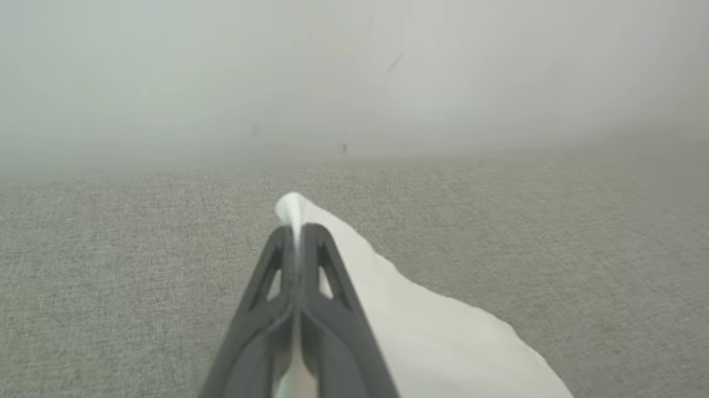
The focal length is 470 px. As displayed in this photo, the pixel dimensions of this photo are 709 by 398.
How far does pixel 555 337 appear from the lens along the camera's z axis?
202 mm

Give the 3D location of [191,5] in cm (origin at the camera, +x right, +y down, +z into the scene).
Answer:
(-11.3, -13.6, 31.4)

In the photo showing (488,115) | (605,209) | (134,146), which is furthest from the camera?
(488,115)

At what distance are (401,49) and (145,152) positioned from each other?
0.23 m

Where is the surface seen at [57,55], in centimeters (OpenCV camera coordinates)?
(-20.5, -10.1, 29.7)

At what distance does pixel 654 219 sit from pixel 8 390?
353 mm

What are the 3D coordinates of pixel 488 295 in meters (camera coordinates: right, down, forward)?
(0.060, 0.044, 0.213)

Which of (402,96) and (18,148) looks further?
(402,96)

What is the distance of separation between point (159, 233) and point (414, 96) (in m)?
0.30

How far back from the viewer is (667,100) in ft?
1.91

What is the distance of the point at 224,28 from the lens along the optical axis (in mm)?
333

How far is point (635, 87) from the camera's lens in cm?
54.7

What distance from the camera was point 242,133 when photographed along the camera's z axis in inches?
15.54

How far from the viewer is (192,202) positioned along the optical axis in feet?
0.72

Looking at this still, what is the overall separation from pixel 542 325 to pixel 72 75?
0.33 meters

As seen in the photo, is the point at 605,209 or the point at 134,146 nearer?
the point at 605,209

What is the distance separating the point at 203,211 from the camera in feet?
0.71

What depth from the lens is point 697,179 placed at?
380mm

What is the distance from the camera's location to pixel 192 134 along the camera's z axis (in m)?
0.38

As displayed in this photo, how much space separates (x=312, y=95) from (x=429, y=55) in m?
0.11

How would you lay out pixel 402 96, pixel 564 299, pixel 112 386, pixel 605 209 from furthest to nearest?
pixel 402 96 > pixel 605 209 > pixel 564 299 > pixel 112 386

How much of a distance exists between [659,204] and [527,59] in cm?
19.3

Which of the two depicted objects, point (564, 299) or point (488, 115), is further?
point (488, 115)
